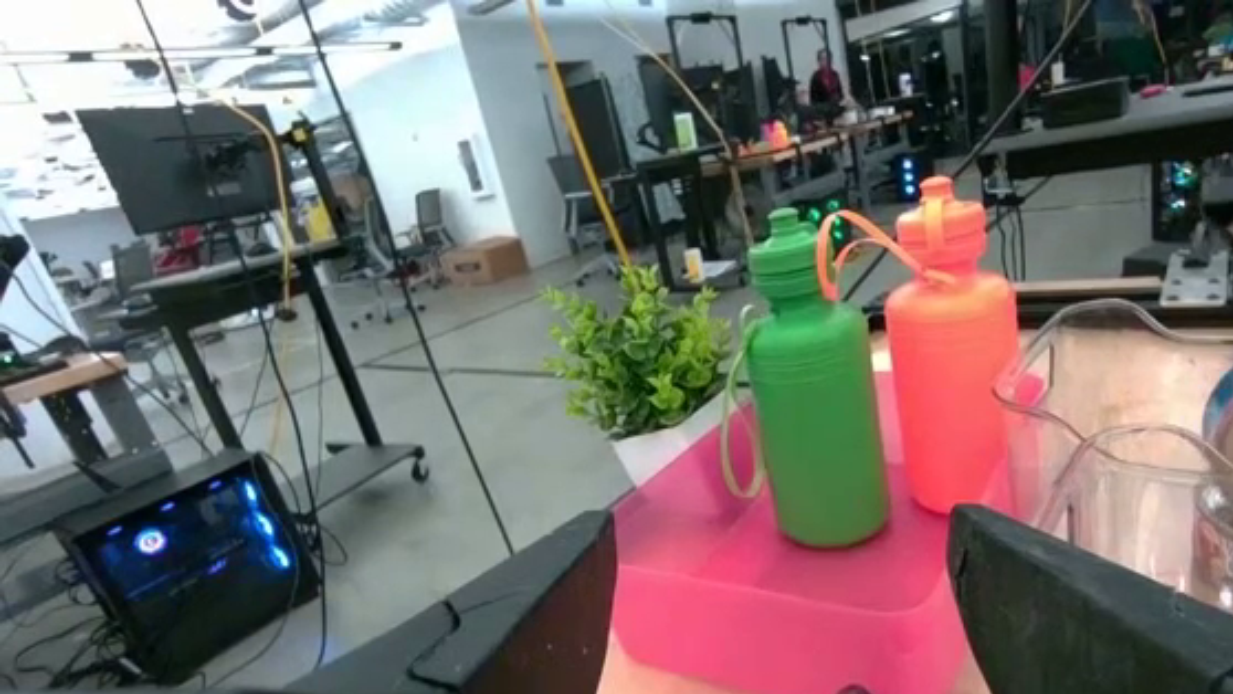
Q1. Which way, left or right in the camera view, would the orange bottle at pixel x=951, y=317 need to slide to close the horizontal gap with the small leafy plant at pixel x=641, y=363?
A1. left

Q2. Which side edge, right or left, could the green bottle at pixel x=807, y=343 reach with the shorter sideways trip?
A2. right

